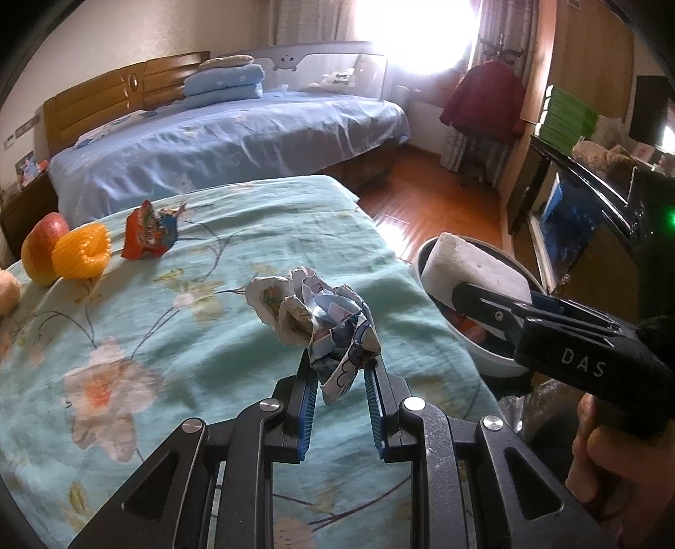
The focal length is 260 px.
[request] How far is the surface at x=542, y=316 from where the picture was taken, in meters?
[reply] I'd say 0.090m.
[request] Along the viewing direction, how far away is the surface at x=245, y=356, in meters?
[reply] It's about 0.159m away.
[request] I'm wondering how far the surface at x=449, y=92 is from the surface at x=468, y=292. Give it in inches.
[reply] About 97.2in, straight-line.
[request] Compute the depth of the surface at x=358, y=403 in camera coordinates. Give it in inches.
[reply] I'd estimate 5.8in.
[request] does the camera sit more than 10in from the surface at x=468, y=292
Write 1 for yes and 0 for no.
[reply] 0
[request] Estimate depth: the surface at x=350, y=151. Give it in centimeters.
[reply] Roughly 95.1cm from the viewpoint.
